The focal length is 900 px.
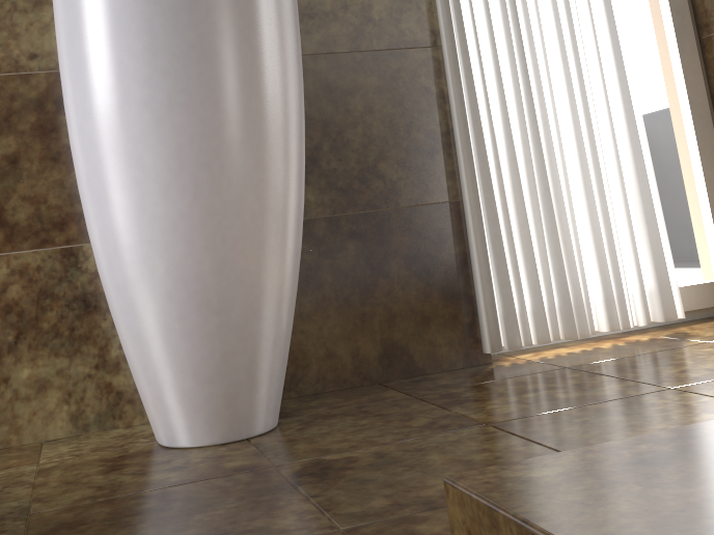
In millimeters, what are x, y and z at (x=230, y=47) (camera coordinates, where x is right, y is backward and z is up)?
(-210, -1451, 362)

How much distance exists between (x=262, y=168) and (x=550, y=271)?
0.84 meters

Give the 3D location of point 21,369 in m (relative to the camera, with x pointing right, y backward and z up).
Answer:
(-0.64, -1.77, -0.19)

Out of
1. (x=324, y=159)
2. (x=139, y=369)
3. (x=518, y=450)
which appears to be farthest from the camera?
(x=324, y=159)

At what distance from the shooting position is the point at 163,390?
1544 millimetres

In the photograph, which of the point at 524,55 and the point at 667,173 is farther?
the point at 667,173

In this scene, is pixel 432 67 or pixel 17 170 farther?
pixel 432 67

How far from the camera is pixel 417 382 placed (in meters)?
1.94

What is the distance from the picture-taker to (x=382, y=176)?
6.52 ft

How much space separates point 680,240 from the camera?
486 centimetres

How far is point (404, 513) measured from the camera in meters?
1.08

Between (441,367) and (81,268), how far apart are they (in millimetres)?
786

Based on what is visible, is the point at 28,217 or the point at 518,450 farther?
the point at 28,217

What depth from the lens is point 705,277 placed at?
2.57m

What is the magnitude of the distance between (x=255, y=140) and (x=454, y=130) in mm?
653

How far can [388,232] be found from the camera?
6.53 feet

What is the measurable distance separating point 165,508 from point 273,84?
679 mm

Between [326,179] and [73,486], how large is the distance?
822 mm

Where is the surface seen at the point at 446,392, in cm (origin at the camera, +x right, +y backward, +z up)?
(17, -178, -23)

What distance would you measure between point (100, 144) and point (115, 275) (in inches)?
8.6

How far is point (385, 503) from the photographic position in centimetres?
113

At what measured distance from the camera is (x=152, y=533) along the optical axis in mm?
1125

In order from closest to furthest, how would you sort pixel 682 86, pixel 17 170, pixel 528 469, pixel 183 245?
pixel 528 469, pixel 183 245, pixel 17 170, pixel 682 86
